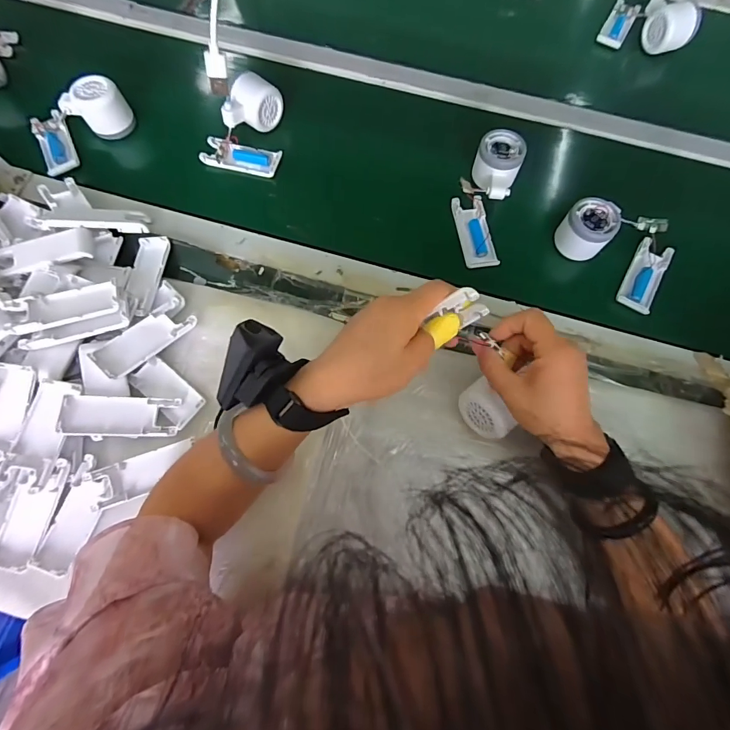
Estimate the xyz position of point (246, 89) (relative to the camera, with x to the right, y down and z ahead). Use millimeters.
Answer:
(-152, -357, 505)

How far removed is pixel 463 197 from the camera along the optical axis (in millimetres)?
495

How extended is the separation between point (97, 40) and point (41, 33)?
0.077 metres

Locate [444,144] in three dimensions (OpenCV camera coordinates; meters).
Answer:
(0.115, -0.317, 0.550)

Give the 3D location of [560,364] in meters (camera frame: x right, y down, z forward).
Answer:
(0.154, -0.001, 0.300)

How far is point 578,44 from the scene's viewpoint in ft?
1.991

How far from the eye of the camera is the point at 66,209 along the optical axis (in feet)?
1.602

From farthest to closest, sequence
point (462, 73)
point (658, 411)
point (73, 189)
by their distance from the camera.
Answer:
point (462, 73) > point (73, 189) > point (658, 411)

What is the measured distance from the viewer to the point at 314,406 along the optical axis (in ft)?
0.917

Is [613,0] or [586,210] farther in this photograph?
[613,0]

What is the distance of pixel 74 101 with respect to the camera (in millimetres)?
515

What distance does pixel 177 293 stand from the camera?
460 millimetres

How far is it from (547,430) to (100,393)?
42.9cm

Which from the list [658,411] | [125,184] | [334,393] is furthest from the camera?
[125,184]

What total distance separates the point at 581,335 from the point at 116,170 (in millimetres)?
682

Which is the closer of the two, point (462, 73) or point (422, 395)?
point (422, 395)

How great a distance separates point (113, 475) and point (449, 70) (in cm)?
81.6

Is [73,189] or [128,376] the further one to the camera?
[73,189]

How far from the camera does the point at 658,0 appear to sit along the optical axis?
0.557m

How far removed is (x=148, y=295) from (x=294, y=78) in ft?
1.238

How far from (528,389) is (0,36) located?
0.887 m

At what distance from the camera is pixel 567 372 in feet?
0.984

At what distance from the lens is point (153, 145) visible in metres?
0.609
